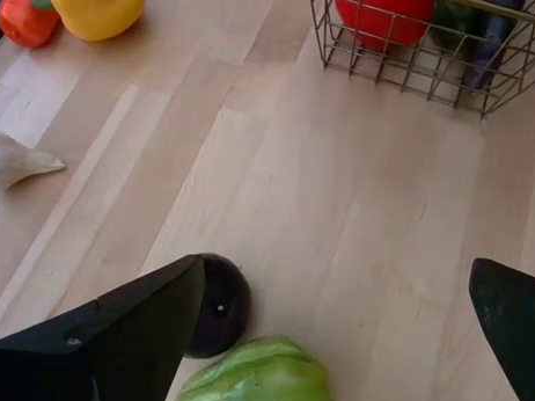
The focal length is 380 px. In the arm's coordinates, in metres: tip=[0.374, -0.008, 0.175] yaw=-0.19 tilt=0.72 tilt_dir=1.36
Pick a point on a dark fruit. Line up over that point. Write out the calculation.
Dark fruit: pixel (220, 305)
Where the gripper would land: (306, 328)
Error right in the image: about -0.056 m
Error up in the image: about 0.010 m
Image right, in the arm's axes = (cos(yaw), sin(yaw)) = (cos(-0.19), sin(-0.19)) = (0.982, -0.189)
Image up, in the arm's axes = (-sin(yaw), cos(yaw)) = (0.189, 0.982)
Move = error right * image right + error up * image up = -0.056 * (0.982, -0.189) + 0.010 * (0.189, 0.982) = (-0.053, 0.020) m
New position = tip + move = (0.374, -0.008) + (-0.053, 0.020) = (0.321, 0.012) m
Length of the move = sqrt((-0.053)^2 + 0.020^2) = 0.057 m
Already lined up (within 0.02 m)? 0.057 >= 0.02, so no
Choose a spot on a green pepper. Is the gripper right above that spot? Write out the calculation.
Green pepper: pixel (255, 377)
Where the gripper would land: (306, 328)
Error right in the image: about -0.032 m
Error up in the image: about -0.032 m
Image right, in the arm's axes = (cos(yaw), sin(yaw)) = (cos(-0.19), sin(-0.19)) = (0.982, -0.189)
Image up, in the arm's axes = (-sin(yaw), cos(yaw)) = (0.189, 0.982)
Move = error right * image right + error up * image up = -0.032 * (0.982, -0.189) + (-0.032) * (0.189, 0.982) = (-0.037, -0.025) m
New position = tip + move = (0.374, -0.008) + (-0.037, -0.025) = (0.337, -0.033) m
Length of the move = sqrt((-0.037)^2 + (-0.025)^2) = 0.045 m
Lined up (within 0.02 m)? 0.045 >= 0.02, so no
